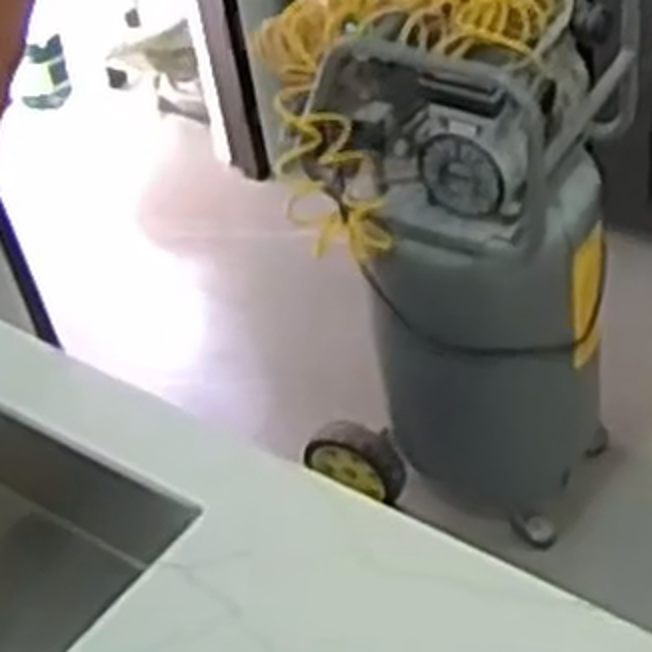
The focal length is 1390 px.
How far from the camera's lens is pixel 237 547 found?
150.6 centimetres

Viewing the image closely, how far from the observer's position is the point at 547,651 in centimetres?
135.8

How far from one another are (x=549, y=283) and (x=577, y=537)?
2.125 ft

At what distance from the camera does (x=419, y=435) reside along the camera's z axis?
2.454 metres

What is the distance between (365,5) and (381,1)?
0.075ft

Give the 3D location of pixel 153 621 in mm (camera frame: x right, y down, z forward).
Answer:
(-177, 304, 1440)

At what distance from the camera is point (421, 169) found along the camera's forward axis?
206.0 cm

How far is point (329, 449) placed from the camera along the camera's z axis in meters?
2.516

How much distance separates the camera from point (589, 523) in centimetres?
264.0

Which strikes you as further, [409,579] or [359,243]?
[359,243]

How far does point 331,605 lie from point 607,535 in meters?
1.324

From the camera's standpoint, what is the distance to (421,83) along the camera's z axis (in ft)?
6.470

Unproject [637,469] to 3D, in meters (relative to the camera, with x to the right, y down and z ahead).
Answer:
(0.620, 0.284, 2.712)

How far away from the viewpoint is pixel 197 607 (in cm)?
145.5

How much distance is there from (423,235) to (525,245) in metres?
0.218

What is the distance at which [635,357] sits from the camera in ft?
9.283

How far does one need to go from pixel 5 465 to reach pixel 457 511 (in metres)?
0.819

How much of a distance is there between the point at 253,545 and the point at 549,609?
0.330m

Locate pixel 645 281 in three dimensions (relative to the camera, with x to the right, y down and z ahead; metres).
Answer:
(0.668, -0.096, 2.866)
